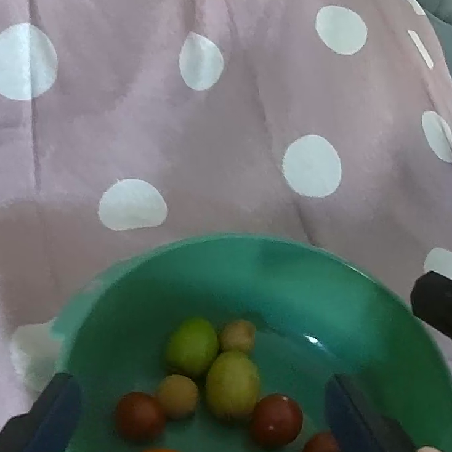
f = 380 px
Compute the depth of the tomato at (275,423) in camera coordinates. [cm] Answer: 20.5
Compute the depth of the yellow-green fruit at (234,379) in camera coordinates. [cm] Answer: 21.3
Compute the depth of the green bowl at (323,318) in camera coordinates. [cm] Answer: 25.0
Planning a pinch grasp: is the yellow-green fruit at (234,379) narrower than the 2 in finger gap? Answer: yes
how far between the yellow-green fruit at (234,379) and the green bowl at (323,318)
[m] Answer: 0.080
